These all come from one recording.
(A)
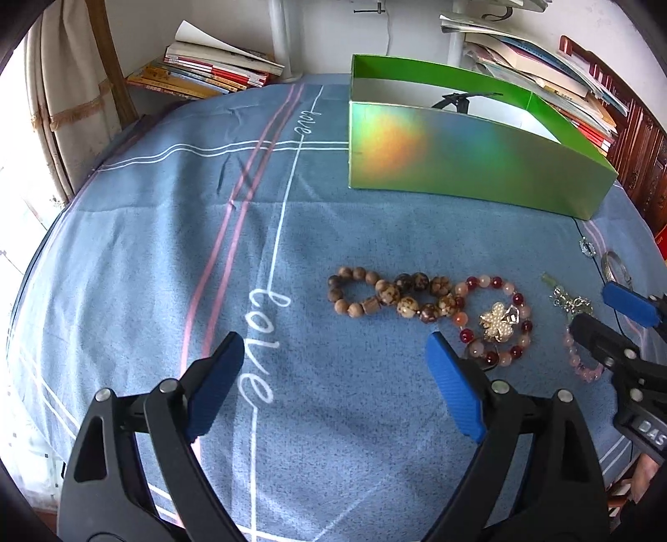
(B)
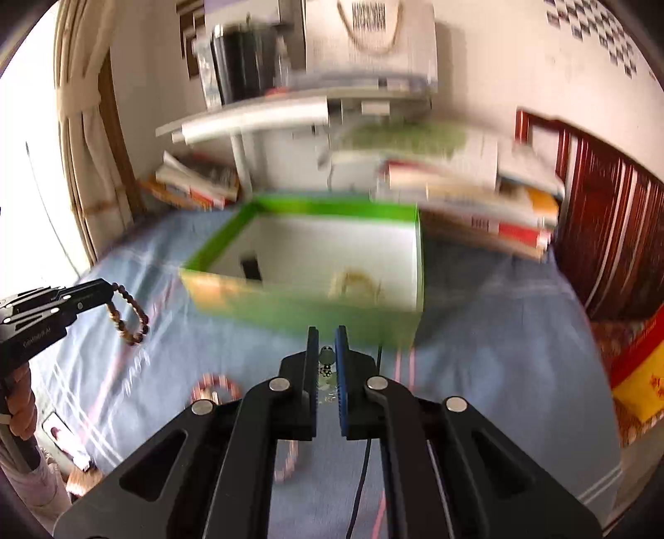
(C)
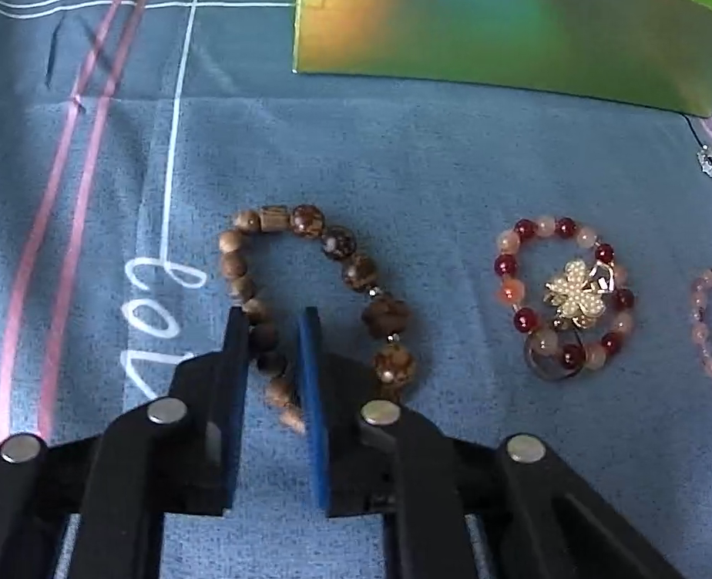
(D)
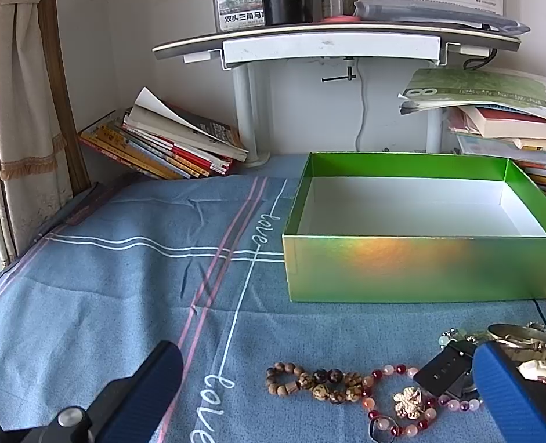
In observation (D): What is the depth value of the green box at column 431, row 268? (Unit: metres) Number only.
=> 0.276
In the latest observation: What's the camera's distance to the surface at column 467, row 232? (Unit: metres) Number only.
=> 0.382
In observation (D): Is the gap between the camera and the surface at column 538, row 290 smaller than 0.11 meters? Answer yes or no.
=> No
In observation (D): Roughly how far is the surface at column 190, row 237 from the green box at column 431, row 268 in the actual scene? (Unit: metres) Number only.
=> 0.298
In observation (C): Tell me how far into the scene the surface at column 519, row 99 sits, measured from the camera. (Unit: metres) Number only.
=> 0.203
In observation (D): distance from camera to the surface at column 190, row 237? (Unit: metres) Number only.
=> 0.453
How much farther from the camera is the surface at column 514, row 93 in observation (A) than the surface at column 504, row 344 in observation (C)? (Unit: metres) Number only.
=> 0.093
